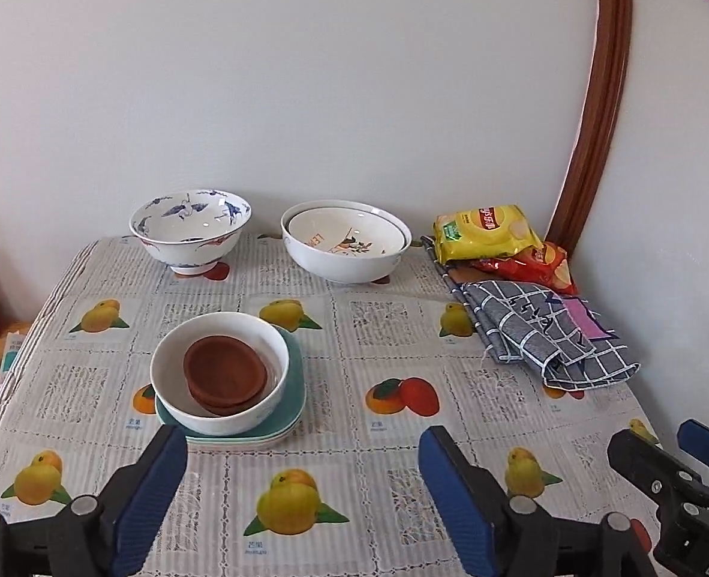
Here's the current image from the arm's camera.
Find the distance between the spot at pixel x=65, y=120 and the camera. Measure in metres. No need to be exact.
0.44

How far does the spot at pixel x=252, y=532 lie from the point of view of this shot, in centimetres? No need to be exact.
24

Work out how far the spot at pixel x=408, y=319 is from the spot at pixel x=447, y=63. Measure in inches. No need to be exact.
18

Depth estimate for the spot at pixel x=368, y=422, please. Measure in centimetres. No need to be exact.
36

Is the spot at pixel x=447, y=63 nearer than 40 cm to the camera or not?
Nope.

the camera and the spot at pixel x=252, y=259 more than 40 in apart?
Nope.

